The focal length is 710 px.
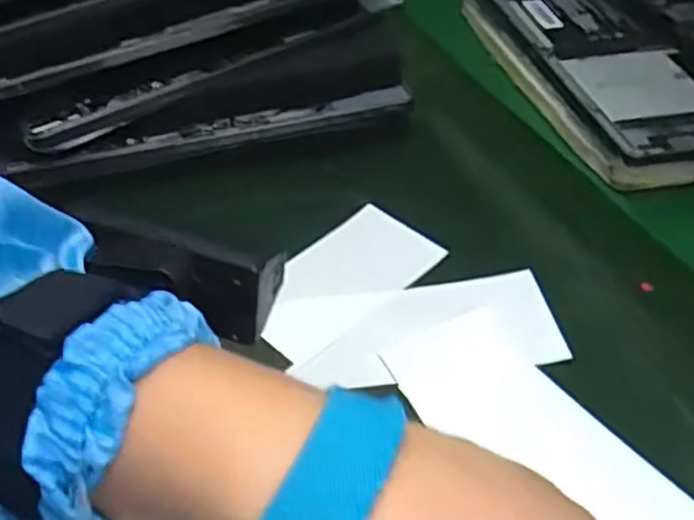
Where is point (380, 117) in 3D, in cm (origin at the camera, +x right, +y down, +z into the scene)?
(1.8, -8.7, 44.1)

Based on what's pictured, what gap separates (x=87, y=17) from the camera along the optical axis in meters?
0.371

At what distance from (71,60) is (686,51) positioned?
15.76 inches

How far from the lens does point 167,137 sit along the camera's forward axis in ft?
1.382

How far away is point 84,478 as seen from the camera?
0.522 ft

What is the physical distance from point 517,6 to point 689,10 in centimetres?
12.5

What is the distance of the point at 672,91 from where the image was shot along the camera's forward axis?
476 mm

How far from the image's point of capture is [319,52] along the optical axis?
1.449 feet

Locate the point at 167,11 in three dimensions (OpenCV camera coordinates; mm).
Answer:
(-102, -139, 394)

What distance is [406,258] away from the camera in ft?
1.251

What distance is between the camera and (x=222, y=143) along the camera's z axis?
42.3 centimetres

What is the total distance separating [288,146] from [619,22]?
282 mm

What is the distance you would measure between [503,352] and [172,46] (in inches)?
9.79

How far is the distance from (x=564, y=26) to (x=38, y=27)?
0.365m

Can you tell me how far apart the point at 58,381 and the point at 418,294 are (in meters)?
0.236

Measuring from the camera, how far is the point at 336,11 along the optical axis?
0.448 meters

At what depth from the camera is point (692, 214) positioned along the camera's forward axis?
1.461ft

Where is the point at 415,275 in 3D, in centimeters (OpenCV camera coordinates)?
(3.3, 0.9, 37.5)
